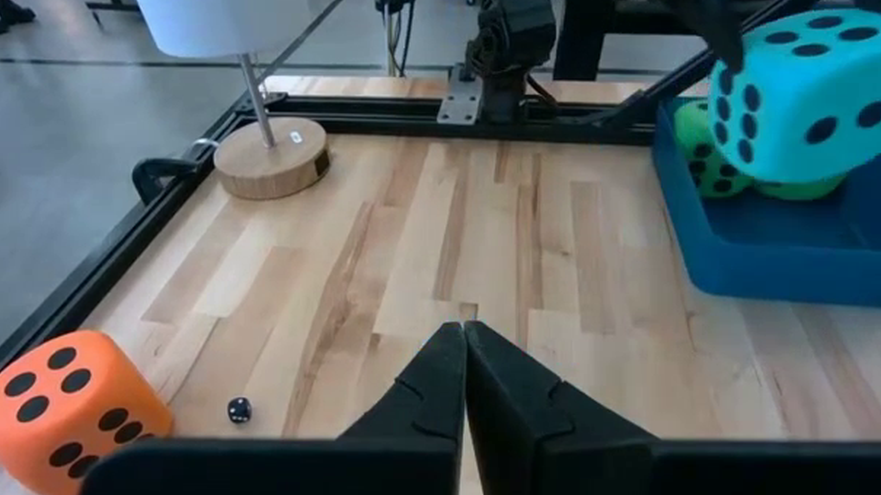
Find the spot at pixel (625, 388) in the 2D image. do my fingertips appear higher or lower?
higher
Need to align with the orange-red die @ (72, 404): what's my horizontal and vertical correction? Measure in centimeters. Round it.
22 centimeters left and 13 centimeters down
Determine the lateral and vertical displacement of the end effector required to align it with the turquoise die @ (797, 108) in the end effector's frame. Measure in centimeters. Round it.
20 centimeters right and 4 centimeters up
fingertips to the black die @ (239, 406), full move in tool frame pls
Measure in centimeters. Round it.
15 centimeters left, 17 centimeters down and 19 centimeters forward
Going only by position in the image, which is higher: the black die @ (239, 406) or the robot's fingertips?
the robot's fingertips
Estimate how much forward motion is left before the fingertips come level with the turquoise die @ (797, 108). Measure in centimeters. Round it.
18 centimeters
